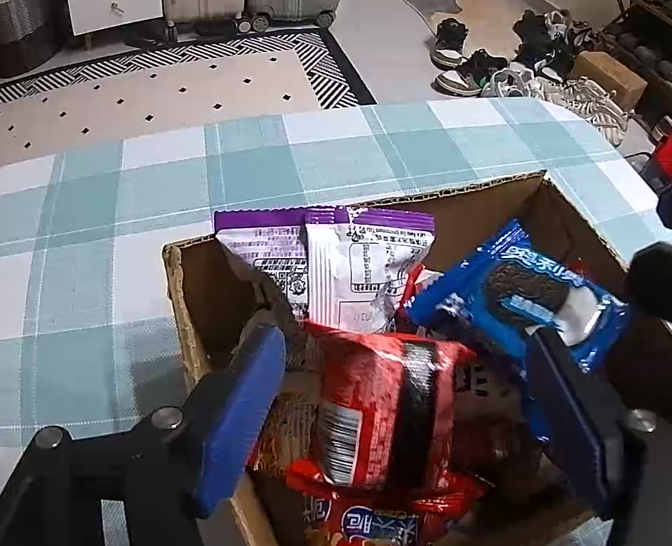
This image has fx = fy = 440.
(1) How much greater is the camera distance to the patterned rug at (131, 113) than to the blue cookie pack at (516, 298)? (Unit: m) Just the number.
Solution: 1.189
(2) What distance is the teal check tablecloth at (61, 233) from the camera at? (Unit: m) Just the number.
Solution: 0.346
(3) Quick one: depth of the spot at (576, 537)? (Unit: m) Just the number.
Solution: 0.227
(4) Could you work out the distance between the blue cookie pack at (516, 298) and the teal check tablecloth at (61, 233)? (Unit: m) Just the number.
Solution: 0.375
(5) Is the spot at (397, 126) nearer the camera than the red noodle pack at (381, 411) is?
Solution: no
